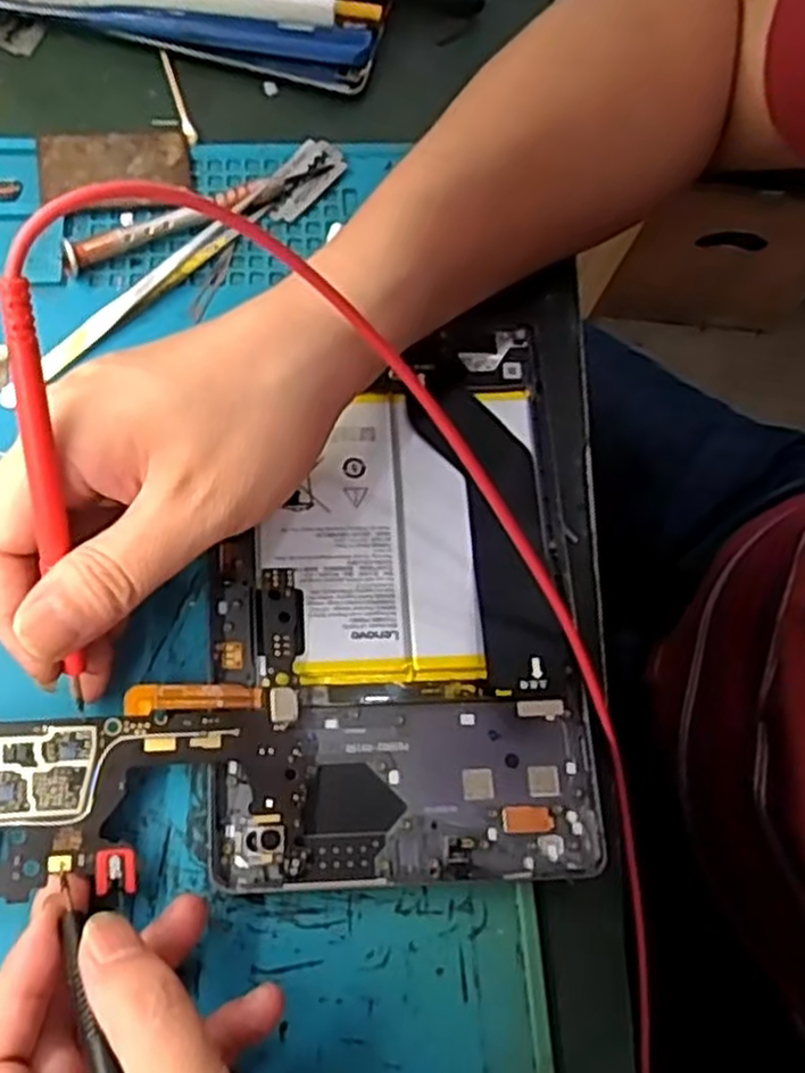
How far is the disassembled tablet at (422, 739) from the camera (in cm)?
30.4
